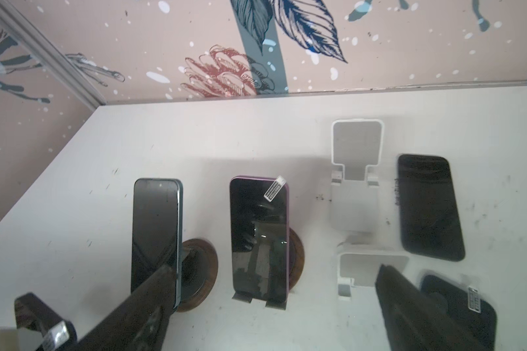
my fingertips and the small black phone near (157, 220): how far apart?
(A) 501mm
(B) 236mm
(B)

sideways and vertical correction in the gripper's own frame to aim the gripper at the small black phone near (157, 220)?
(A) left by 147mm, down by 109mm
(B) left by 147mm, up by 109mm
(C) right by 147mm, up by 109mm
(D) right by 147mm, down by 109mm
(A)

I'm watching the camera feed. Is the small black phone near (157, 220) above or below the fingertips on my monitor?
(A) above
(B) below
(A)

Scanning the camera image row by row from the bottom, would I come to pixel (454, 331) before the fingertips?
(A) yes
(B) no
(A)

